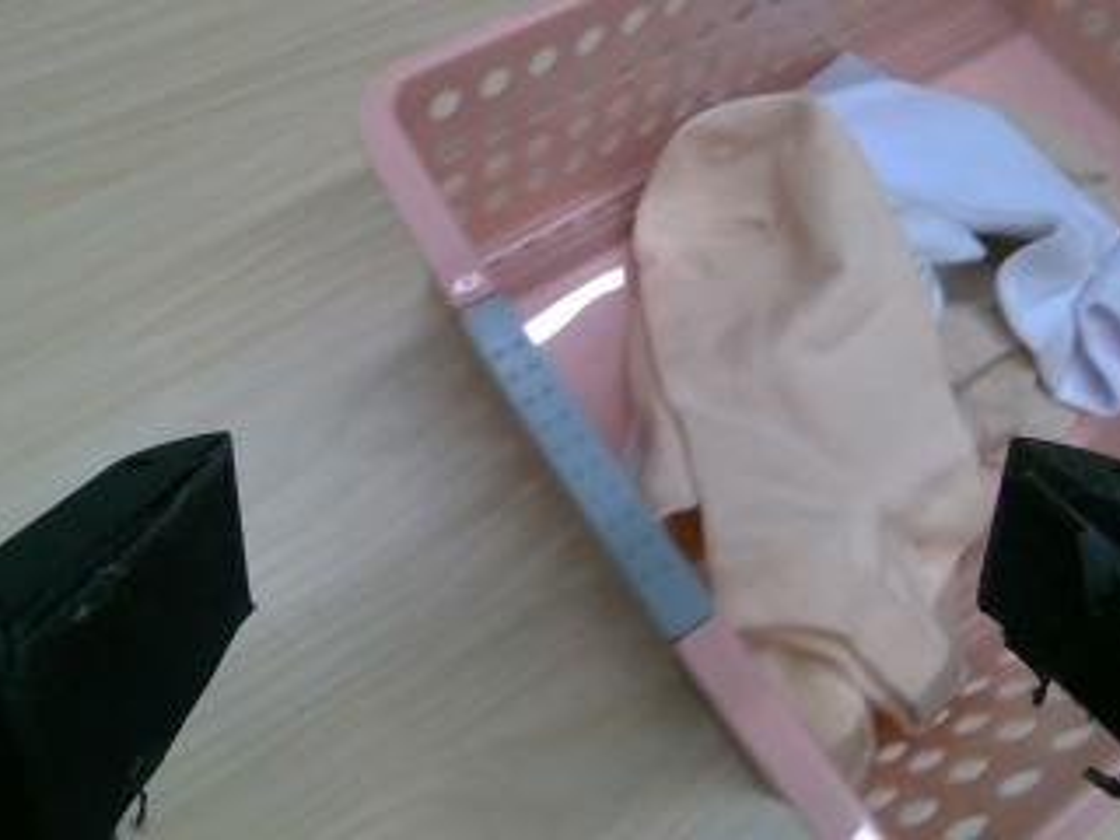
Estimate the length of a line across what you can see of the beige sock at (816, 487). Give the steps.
Real size ≈ 17.9 cm
Edges: (697, 122), (890, 714)
Size in the image = √((890 − 697)² + (714 − 122)²) = 623 px
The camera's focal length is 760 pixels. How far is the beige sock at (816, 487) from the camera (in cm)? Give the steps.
Distance = focal length × real size ÷ size in the image = 760 × 17.9 ÷ 623 = 21.8 cm
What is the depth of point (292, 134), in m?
0.274
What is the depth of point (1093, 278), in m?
0.246
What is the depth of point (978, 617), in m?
0.224
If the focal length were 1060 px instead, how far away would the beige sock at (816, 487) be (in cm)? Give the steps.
Distance = focal length × real size ÷ size in the image = 1060 × 17.9 ÷ 623 = 30.5 cm
